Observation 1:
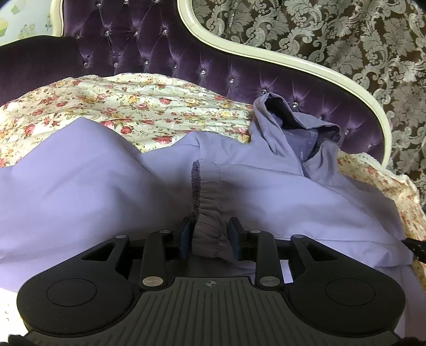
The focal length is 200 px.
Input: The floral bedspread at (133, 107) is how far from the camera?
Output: 33 centimetres
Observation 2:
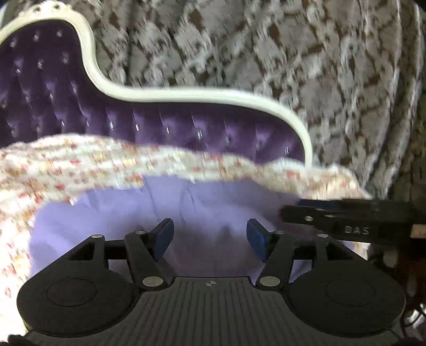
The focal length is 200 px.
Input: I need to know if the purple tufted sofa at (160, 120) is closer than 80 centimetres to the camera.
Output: Yep
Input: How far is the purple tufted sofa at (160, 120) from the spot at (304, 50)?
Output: 49 centimetres
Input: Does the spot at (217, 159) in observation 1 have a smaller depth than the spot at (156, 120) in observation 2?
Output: Yep
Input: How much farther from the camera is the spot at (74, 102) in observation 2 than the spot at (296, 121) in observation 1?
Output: 14 centimetres
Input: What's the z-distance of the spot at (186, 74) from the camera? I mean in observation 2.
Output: 52 centimetres
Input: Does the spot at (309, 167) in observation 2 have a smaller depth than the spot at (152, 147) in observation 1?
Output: Nope
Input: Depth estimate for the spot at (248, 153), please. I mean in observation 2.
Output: 57 centimetres
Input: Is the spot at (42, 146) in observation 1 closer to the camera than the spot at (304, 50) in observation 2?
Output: Yep
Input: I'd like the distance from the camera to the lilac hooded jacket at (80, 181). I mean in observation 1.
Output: 12 centimetres
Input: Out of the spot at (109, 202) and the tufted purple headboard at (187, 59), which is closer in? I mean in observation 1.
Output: The spot at (109, 202)
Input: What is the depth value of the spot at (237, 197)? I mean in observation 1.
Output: 16 centimetres
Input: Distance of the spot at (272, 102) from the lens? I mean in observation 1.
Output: 33 centimetres
